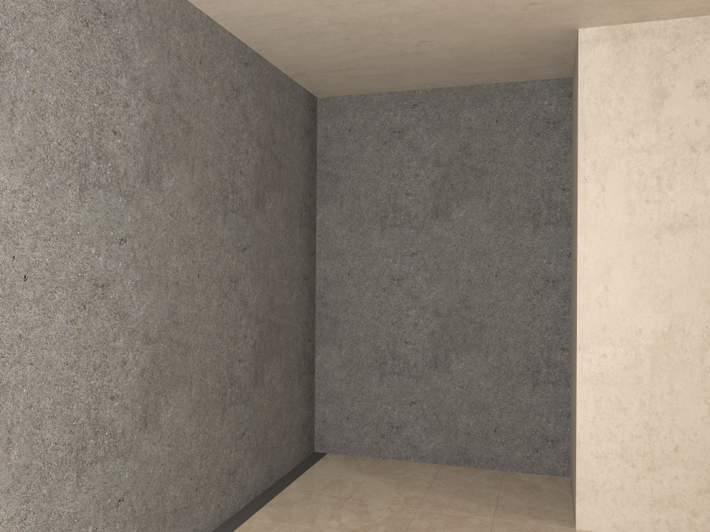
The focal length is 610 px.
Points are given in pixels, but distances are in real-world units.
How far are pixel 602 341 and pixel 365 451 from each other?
189cm

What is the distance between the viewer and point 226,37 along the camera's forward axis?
10.2ft

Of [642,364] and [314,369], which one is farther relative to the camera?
[314,369]

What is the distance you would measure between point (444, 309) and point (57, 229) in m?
2.60

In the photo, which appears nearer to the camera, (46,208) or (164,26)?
(46,208)

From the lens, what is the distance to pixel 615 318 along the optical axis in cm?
301

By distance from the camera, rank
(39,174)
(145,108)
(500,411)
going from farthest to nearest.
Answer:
(500,411) → (145,108) → (39,174)

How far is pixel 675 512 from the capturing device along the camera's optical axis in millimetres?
2927

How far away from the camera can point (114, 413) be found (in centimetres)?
233

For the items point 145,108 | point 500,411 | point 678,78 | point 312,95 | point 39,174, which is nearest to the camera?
point 39,174

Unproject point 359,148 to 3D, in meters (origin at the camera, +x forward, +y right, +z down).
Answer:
(4.25, 0.03, -0.81)

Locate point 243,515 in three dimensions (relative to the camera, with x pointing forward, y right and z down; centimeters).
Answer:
(320, -58, 130)

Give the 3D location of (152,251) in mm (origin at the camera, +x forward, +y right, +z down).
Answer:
(2543, -836, -59)

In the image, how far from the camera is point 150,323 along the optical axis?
8.30 feet

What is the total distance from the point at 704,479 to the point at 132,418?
260 centimetres

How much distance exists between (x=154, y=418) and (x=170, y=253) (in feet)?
2.30

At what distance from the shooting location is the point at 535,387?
3.89 metres

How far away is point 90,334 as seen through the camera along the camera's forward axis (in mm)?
2199

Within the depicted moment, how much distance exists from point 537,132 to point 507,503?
224 cm

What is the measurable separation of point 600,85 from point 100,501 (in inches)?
114

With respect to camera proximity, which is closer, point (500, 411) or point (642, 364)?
point (642, 364)

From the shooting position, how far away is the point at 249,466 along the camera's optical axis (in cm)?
338

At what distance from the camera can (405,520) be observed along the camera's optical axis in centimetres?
315
